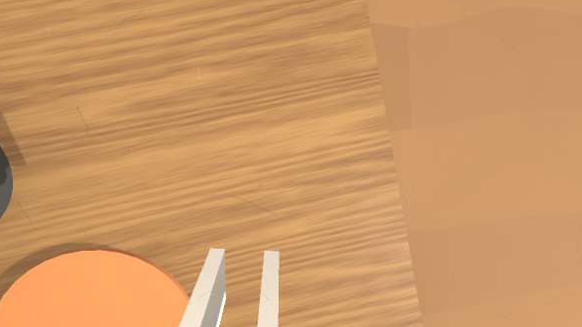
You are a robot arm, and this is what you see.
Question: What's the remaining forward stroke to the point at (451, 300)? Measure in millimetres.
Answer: 63 millimetres.

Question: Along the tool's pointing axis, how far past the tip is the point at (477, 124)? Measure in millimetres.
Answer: 86 millimetres.

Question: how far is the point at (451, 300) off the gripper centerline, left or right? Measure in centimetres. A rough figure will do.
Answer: 12 centimetres right.

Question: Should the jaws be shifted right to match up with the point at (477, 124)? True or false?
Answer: True.

